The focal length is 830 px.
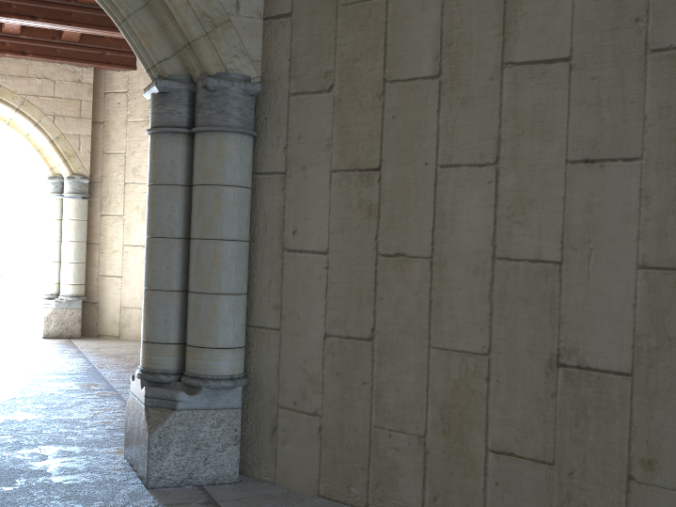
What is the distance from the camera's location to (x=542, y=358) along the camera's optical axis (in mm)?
2874

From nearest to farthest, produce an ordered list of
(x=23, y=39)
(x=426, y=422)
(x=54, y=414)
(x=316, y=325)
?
(x=426, y=422) → (x=316, y=325) → (x=54, y=414) → (x=23, y=39)

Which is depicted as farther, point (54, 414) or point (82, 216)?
point (82, 216)

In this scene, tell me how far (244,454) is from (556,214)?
1767mm

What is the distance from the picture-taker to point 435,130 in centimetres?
316

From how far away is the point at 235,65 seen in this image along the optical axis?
11.7ft

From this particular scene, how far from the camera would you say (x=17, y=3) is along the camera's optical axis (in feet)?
23.3

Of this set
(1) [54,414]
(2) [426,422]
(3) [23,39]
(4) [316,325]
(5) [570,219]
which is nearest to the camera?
(5) [570,219]

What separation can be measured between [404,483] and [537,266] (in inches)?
38.7

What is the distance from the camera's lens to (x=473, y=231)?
10.0ft

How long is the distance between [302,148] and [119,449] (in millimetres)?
1780

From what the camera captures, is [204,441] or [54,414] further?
[54,414]

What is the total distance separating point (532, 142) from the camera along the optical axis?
2.92 m

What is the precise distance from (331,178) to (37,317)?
29.1 feet

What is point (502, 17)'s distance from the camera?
301 centimetres

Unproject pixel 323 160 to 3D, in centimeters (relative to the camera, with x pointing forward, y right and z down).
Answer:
(348, -6, -39)

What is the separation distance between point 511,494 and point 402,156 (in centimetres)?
131

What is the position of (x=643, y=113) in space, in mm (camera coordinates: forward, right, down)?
(2698, 963, -441)

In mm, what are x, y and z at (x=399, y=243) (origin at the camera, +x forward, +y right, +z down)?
(3243, 235, -39)

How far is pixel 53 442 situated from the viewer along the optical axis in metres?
4.14

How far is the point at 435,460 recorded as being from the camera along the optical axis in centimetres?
311

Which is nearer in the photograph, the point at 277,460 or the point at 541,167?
the point at 541,167

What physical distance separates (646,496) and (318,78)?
6.63 ft
